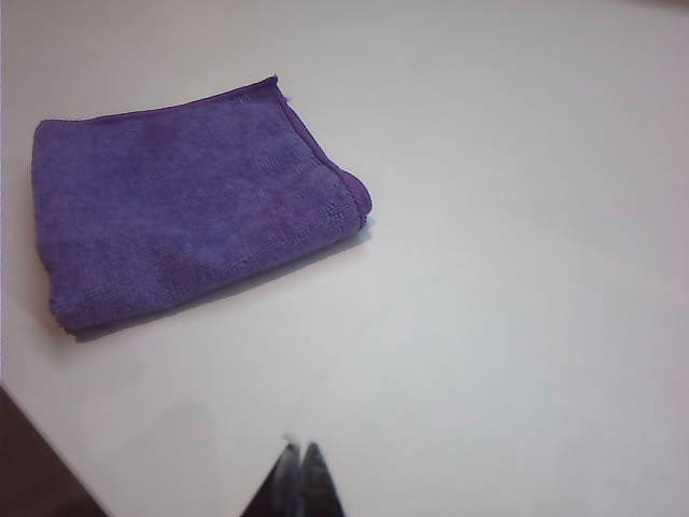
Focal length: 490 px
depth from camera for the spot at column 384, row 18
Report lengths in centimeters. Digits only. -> 46.6
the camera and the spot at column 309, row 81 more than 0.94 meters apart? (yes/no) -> no
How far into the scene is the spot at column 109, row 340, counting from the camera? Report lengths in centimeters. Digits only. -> 21.1
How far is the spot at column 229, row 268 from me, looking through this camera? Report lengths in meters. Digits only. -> 0.223
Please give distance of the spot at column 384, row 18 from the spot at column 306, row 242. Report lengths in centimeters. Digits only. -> 32.3
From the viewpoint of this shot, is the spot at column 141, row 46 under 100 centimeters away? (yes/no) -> yes
